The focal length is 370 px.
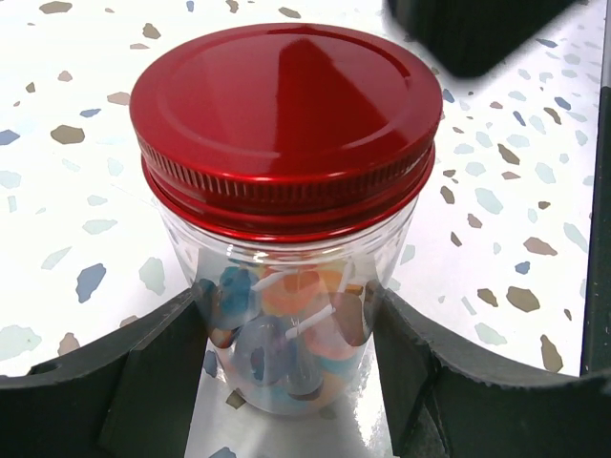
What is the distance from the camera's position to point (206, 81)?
0.244 feet

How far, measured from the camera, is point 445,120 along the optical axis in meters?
0.270

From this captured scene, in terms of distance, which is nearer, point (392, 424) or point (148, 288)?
point (392, 424)

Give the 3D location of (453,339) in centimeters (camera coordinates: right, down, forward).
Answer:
(3.5, 2.6, 9.1)

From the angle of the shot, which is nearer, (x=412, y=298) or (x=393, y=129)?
(x=393, y=129)

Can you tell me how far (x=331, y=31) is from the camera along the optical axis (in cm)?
9.0

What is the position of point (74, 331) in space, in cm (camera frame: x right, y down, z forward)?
(-10.3, 4.4, 16.1)

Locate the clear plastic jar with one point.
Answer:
(286, 253)

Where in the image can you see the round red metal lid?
[286, 105]

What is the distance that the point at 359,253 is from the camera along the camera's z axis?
7.5 cm

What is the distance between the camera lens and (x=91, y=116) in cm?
22.3

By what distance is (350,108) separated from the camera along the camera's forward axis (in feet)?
0.226

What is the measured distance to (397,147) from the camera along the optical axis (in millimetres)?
62

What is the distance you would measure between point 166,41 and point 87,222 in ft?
0.516

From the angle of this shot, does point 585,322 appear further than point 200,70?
Yes

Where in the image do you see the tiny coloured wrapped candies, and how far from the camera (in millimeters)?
(286, 311), 85 millimeters

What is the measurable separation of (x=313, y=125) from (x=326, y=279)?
31mm

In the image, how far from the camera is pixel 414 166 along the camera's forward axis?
0.069 m

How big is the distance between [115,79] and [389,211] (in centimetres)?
24.3

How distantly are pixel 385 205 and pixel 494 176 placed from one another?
0.214 m
